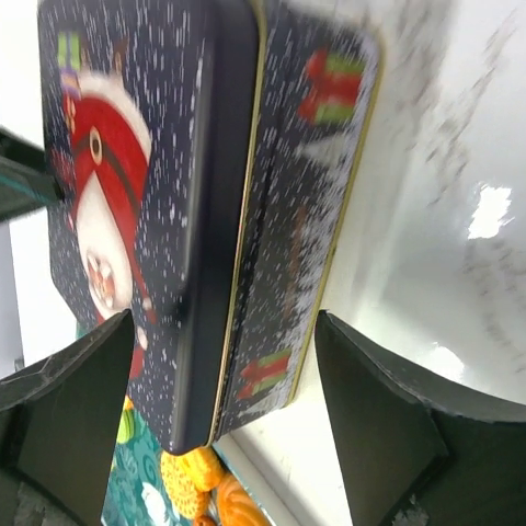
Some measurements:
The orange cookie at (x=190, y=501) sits 27.7 centimeters from the camera.
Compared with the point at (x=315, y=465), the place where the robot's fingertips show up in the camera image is higher.
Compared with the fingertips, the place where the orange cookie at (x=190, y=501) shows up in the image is lower.
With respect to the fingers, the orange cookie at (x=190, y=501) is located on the left.
